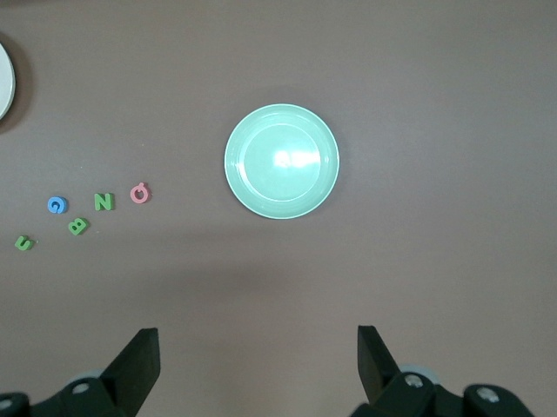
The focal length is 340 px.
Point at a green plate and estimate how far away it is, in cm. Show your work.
Position in the image: (281, 154)
Edges: (224, 161), (338, 161)
Apparent size = 338 − 224 = 114 px
True size ≈ 19.7 cm
Depth = focal length × true size / apparent size = 340 × 19.7 / 114 = 58.8 cm
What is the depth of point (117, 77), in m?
0.605
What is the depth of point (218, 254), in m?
0.619
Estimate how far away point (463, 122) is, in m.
0.587
